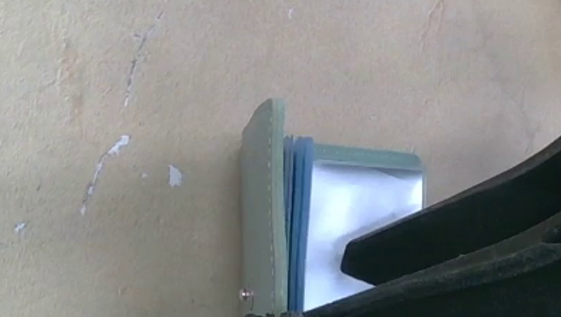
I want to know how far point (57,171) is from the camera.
19.8 cm or so.
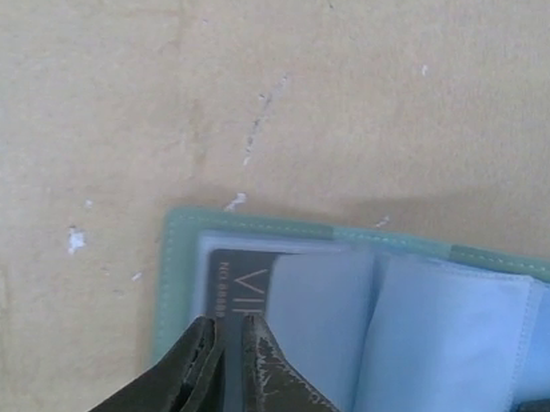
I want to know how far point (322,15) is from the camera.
20.7 cm or so.
